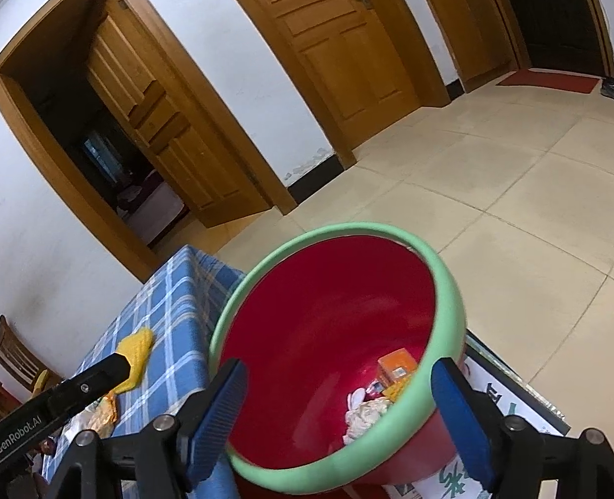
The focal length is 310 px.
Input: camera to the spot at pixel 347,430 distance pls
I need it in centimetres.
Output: 35.9 cm or so.
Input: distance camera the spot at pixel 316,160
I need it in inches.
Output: I'd estimate 66.4 in.
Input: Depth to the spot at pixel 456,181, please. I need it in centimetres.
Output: About 113.9 cm from the camera.
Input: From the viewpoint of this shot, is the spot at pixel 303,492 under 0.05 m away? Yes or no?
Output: No
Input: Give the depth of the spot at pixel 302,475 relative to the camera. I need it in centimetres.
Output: It's 13.5 cm away.
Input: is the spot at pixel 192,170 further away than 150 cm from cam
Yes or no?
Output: Yes
